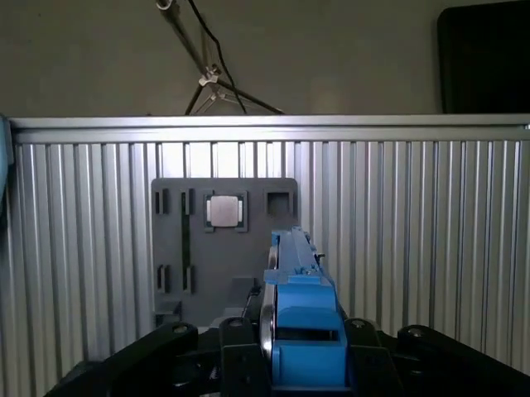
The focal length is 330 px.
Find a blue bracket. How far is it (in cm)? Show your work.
Pixel: (308, 305)
Edge pixels: (277, 310), (338, 305)
Size in pixels = √((338 − 277)² + (310 − 305)²) = 61 px
Actual size ≈ 1.9 cm
Depth = focal length × actual size ÷ size in pixels = 330 × 1.9 ÷ 61 = 10.3 cm
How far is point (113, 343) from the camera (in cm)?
47.7
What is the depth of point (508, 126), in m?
0.470
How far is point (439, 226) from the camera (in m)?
0.473
